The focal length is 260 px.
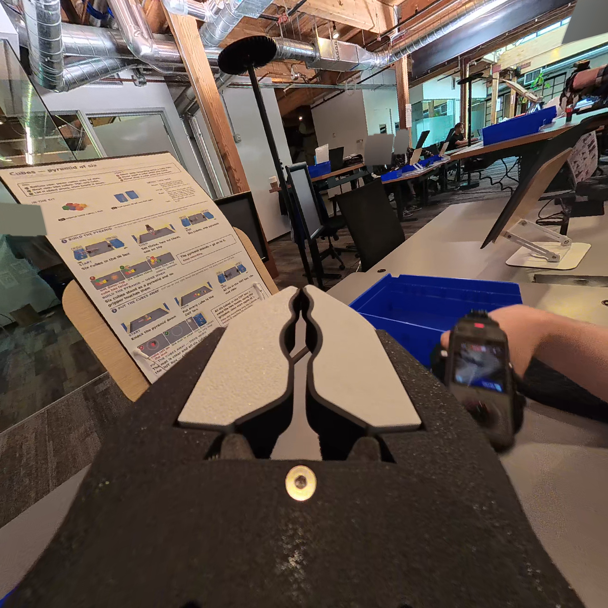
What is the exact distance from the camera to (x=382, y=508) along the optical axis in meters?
0.046

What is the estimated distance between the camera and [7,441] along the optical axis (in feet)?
6.002

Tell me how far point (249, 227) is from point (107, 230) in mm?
706

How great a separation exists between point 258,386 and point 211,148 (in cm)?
530.8

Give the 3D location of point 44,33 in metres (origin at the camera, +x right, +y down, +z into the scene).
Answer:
(-1.922, -2.004, 1.891)

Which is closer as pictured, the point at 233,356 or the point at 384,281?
the point at 233,356

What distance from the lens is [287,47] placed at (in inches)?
138.93

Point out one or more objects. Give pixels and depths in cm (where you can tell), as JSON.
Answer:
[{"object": "blue bin", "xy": [437, 304], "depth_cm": 63.3}, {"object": "white stand", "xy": [542, 243]}, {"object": "instruction board", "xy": [131, 263], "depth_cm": 42.7}]

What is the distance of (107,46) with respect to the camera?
2417mm

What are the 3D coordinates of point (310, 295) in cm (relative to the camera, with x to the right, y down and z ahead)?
(0.3, -0.4, 11.7)

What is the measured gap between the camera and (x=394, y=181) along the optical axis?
12.636 ft

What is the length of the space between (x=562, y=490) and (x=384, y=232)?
1378 millimetres

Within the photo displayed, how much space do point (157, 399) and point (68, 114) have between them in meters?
4.377

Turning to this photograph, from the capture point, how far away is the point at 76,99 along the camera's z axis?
280.2cm

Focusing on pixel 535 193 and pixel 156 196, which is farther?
pixel 535 193

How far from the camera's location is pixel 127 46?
2321 millimetres

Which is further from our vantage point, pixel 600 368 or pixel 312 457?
pixel 312 457

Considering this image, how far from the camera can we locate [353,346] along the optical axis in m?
0.088
